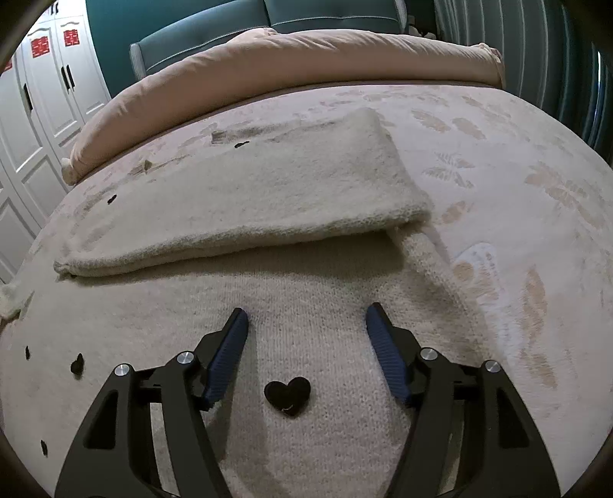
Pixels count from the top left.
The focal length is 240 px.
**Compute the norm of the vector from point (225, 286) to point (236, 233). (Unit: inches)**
I get 1.4in.

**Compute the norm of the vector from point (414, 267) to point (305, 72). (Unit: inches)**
I get 22.6in.

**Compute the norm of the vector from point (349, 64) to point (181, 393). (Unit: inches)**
I get 26.6in.

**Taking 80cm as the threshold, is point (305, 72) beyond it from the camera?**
No.

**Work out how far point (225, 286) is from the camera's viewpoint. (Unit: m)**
I'd estimate 0.151m.

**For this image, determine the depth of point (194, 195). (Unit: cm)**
It's about 20.0cm away.

